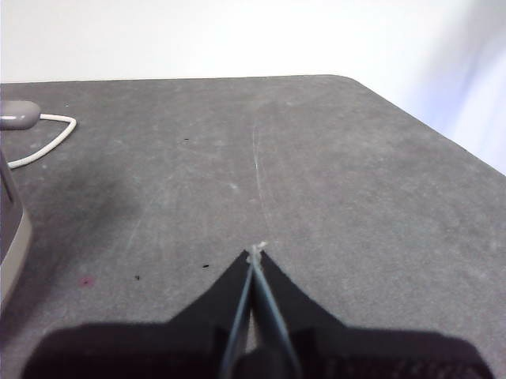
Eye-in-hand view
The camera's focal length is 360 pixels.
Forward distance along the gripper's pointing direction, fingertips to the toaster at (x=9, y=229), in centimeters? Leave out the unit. 10.0
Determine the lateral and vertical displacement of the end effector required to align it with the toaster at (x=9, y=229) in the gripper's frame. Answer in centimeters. left 16.8; down 4.1
